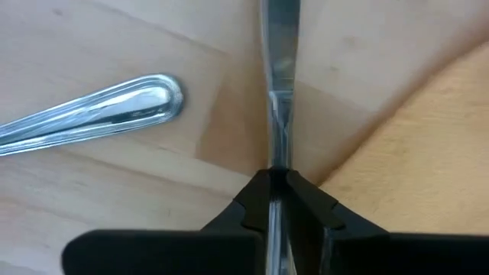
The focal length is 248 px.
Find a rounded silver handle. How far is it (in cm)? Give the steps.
Pixel: (100, 115)
Edges: (84, 95), (95, 137)
Apparent size = sqrt((95 - 84)**2 + (137 - 95)**2) = 43 px
True size ~ 1.7 cm
Distance = focal length * true size / apparent size = 248 * 1.7 / 43 = 9.8 cm
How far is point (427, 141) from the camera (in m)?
0.113
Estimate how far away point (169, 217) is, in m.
0.116
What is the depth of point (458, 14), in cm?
10.1
